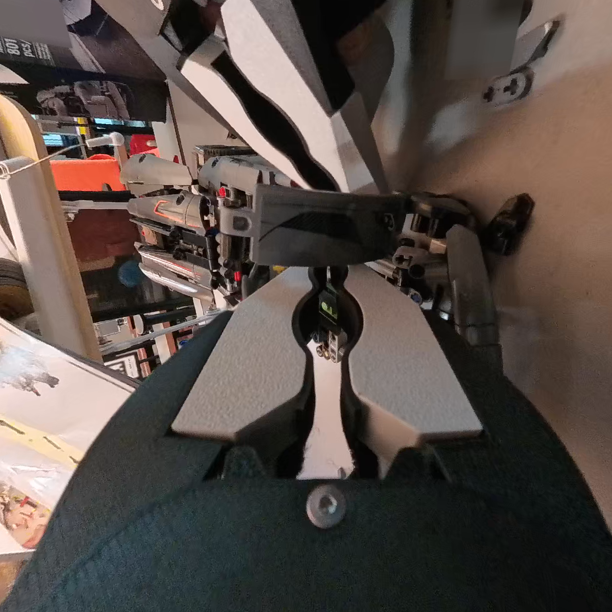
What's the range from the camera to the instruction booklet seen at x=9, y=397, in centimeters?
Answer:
Approximately 27.6 cm.
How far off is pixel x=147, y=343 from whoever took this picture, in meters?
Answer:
Approximately 2.586 m.
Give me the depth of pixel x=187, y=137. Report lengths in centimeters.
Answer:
Approximately 42.8 cm.
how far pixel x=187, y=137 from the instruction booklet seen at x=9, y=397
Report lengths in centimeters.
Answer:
Approximately 34.1 cm.
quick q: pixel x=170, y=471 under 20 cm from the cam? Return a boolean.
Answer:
True
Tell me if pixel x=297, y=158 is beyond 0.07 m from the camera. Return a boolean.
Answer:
True
